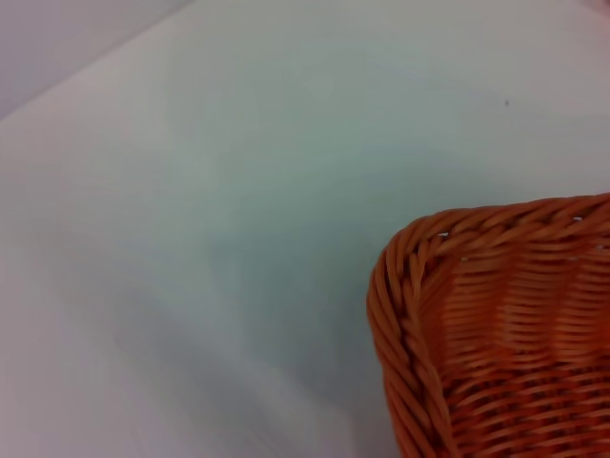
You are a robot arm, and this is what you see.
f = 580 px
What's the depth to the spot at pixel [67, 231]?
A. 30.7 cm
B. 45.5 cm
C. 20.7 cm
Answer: A.
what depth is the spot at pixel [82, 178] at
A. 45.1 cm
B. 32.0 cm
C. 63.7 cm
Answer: B.
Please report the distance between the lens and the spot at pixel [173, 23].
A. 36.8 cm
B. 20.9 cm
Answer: A.
